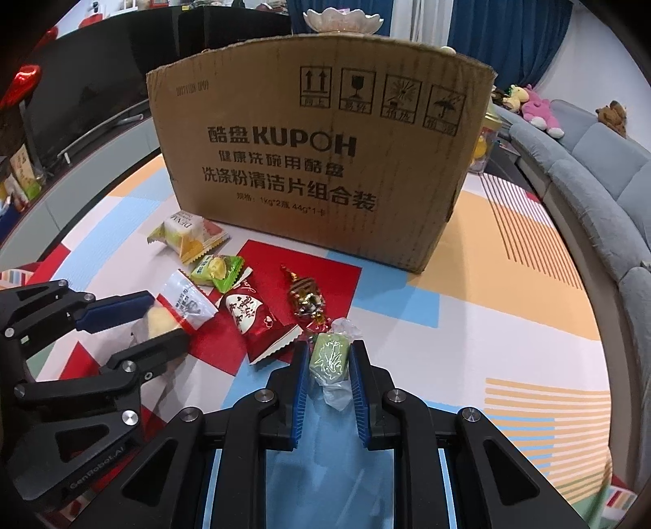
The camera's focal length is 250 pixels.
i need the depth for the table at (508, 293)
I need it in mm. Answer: Close to 176 millimetres.
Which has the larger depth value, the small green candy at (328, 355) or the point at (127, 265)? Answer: It's the point at (127, 265).
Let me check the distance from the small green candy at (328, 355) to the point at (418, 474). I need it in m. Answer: I get 0.076 metres.
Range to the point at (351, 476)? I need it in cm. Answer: Looks like 9.8 centimetres.
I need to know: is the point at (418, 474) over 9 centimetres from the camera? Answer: no
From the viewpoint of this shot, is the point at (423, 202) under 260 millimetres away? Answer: yes
